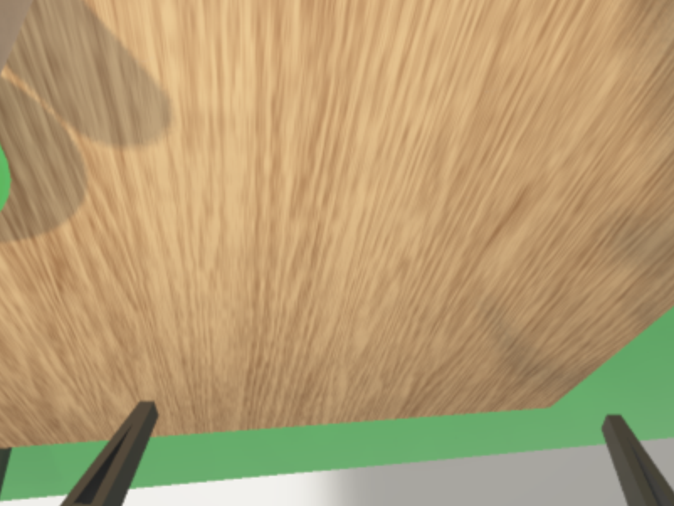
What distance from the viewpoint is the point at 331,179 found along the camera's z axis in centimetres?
46.2

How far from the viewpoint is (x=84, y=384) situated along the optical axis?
28.78 inches

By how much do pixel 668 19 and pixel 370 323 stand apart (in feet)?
1.47

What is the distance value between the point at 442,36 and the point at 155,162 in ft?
0.78

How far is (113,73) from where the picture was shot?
36.4cm

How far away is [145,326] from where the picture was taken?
24.76 inches

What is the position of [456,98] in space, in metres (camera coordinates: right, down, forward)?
(0.091, -0.118, 0.403)

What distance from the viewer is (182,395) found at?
2.613 feet

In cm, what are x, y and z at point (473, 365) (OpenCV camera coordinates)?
(21.5, 17.7, 82.6)

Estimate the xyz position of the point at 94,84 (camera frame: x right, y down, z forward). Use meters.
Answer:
(-0.160, -0.112, 0.370)

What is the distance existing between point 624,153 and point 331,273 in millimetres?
309

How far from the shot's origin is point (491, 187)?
48.9 cm

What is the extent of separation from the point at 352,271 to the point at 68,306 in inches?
11.71

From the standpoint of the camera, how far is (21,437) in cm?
85.7

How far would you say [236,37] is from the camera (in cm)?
35.0

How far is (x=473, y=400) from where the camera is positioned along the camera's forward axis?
0.96 m
